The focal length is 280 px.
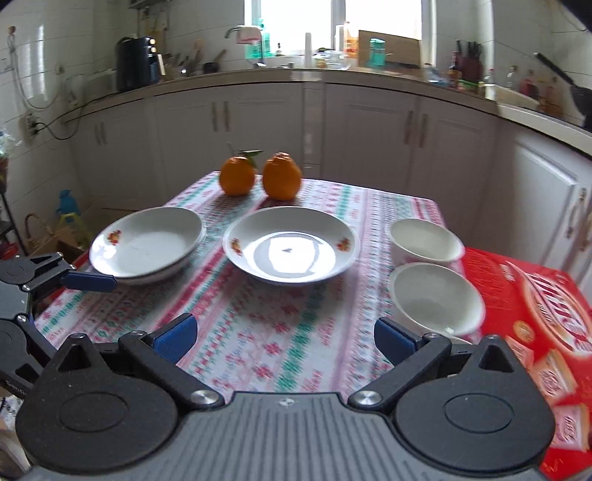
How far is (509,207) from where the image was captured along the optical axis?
0.764 metres

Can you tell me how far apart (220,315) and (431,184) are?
108.2cm

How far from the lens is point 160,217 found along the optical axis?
428mm

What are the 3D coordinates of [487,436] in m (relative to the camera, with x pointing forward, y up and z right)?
(0.034, -0.036, 0.040)

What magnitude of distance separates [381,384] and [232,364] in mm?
214

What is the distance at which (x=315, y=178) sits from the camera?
3.846ft

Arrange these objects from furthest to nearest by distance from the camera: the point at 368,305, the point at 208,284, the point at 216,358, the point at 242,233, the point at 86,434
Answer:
the point at 242,233
the point at 208,284
the point at 368,305
the point at 216,358
the point at 86,434

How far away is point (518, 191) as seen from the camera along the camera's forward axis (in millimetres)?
699

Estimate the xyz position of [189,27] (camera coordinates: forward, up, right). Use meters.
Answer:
(1.208, 1.419, -0.609)

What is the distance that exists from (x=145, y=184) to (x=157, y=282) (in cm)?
131.5

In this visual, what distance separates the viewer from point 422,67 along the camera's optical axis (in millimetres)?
1073

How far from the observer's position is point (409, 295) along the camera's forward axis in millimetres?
292

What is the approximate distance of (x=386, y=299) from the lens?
1.052 ft

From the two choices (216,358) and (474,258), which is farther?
(474,258)

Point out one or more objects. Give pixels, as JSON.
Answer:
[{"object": "red box", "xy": [536, 307]}]

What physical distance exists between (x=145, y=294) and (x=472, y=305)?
15.39 inches

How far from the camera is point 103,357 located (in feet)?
0.243

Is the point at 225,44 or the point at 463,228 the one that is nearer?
the point at 463,228
